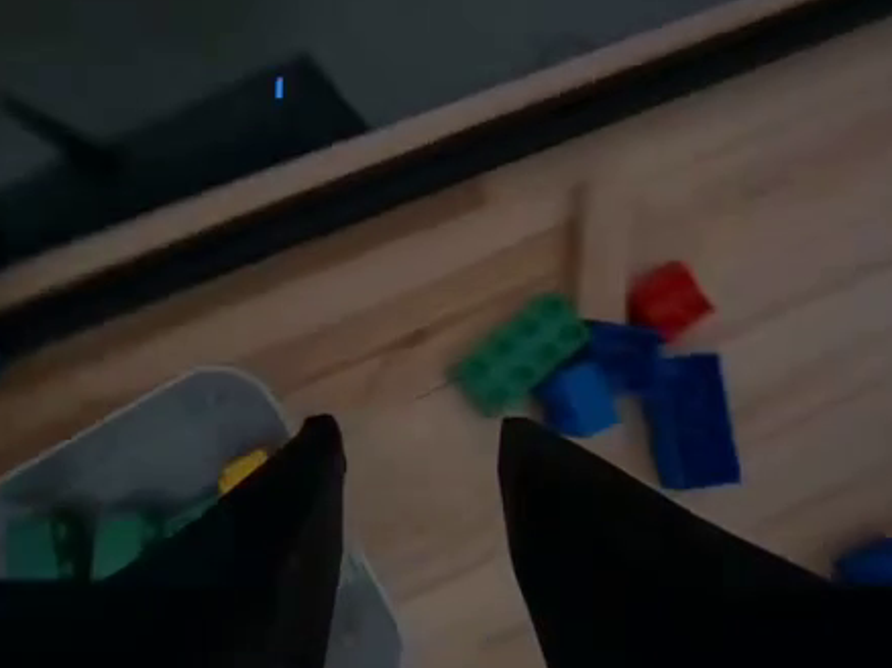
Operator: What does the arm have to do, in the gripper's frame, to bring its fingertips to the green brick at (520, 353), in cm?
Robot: 6.1 cm to the right, 5.7 cm down, 19.6 cm forward
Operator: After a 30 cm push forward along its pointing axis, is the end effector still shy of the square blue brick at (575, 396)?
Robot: no
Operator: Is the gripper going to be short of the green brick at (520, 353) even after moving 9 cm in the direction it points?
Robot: yes
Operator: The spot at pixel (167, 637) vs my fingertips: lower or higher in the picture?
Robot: lower
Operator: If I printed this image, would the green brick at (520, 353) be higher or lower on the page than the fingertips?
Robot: higher
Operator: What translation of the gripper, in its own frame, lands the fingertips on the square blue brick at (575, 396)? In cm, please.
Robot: 8.4 cm to the right, 7.2 cm down, 17.9 cm forward
